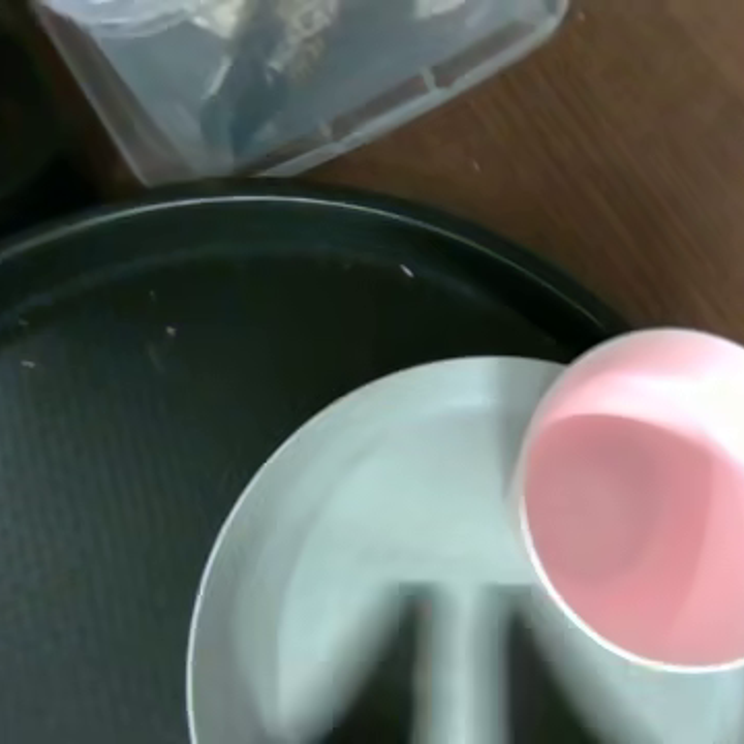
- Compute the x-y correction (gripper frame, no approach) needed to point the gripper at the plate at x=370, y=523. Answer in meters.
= left by 0.030, down by 0.071
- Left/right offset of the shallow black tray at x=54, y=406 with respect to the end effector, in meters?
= left by 0.141
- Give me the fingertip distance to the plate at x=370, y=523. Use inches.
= 5.4
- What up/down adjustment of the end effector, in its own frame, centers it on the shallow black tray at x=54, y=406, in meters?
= down by 0.036
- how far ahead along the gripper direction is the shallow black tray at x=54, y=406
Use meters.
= 0.132
